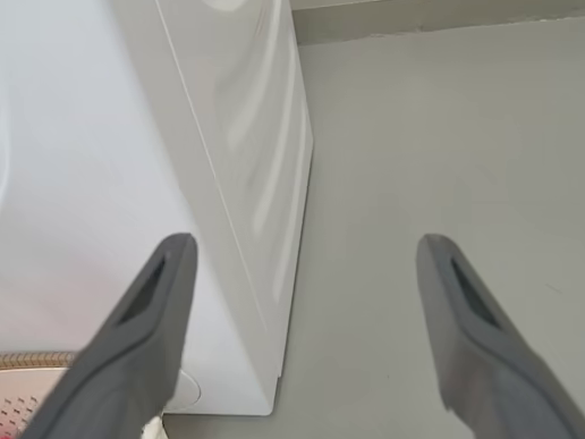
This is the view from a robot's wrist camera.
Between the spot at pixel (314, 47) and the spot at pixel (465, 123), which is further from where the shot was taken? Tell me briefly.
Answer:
The spot at pixel (314, 47) is the farther one.
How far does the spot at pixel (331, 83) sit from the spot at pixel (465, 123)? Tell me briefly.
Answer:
The distance is about 24.6 cm.
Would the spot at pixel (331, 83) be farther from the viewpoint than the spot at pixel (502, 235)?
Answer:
yes
